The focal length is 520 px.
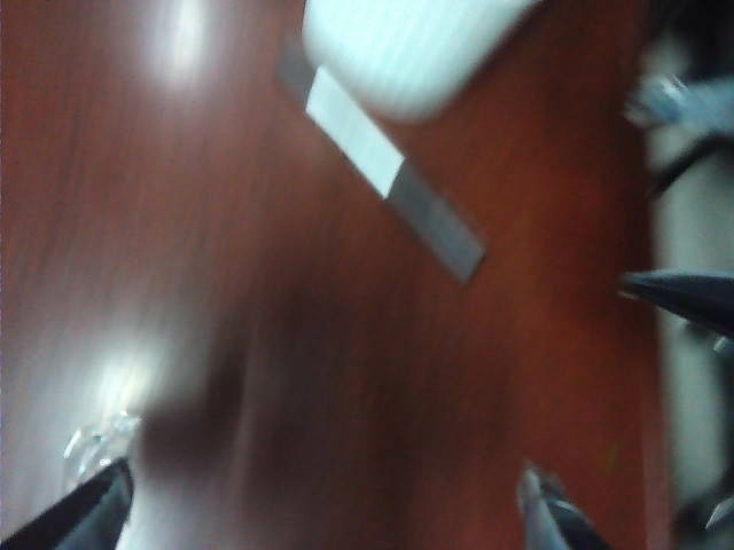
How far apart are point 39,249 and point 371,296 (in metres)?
0.134

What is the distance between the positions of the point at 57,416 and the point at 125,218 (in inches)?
3.18

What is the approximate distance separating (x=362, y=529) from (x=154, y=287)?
0.133m

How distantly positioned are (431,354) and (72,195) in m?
0.165

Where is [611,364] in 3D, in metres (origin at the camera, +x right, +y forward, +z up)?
(0.118, 0.260, -0.044)

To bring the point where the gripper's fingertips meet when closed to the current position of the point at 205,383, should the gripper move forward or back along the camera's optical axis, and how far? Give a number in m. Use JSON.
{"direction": "forward", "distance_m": 0.098}

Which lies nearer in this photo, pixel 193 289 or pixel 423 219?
pixel 193 289

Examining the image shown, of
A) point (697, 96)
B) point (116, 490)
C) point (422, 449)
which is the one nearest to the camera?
point (116, 490)

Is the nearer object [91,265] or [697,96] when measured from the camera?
[697,96]

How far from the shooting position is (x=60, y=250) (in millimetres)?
206

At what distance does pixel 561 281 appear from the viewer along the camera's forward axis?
0.852 feet

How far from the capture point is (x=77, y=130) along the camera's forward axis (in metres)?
0.213

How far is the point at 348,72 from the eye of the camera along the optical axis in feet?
0.798

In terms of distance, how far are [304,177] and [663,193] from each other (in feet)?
0.638

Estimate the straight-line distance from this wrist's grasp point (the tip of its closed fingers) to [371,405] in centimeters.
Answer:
11.5

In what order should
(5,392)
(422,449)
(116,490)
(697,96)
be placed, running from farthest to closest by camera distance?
(422,449) > (5,392) > (697,96) > (116,490)

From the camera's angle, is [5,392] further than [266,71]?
No

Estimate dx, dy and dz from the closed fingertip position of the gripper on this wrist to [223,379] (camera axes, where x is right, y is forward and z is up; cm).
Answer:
(-5.2, 10.0, 0.2)

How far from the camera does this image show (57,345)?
20.1cm

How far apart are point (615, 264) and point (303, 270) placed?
0.527ft

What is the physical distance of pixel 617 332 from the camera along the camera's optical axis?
0.264 metres

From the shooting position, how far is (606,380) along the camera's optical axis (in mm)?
258

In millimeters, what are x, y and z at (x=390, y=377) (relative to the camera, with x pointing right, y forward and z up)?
(7, 232, -45)

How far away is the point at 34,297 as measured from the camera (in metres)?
0.201

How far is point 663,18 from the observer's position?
302 millimetres

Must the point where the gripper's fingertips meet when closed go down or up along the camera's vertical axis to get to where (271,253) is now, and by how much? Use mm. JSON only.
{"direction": "up", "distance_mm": 54}

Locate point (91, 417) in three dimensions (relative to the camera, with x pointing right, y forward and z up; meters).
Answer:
(-0.109, 0.200, -0.054)
